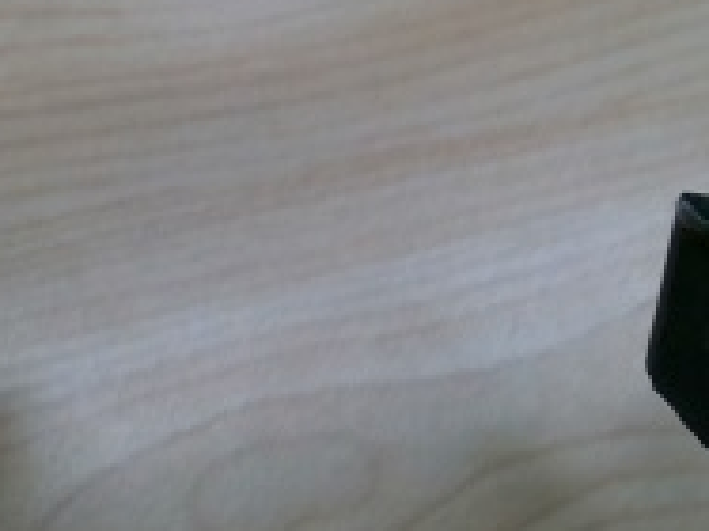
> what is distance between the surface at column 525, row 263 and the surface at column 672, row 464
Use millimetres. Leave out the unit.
34
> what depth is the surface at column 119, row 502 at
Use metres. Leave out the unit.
0.106
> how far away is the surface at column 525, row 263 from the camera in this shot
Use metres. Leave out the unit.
0.132
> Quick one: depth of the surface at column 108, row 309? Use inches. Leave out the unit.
4.6
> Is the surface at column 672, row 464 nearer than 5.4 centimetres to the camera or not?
no
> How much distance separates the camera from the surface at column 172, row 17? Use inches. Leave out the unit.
5.7
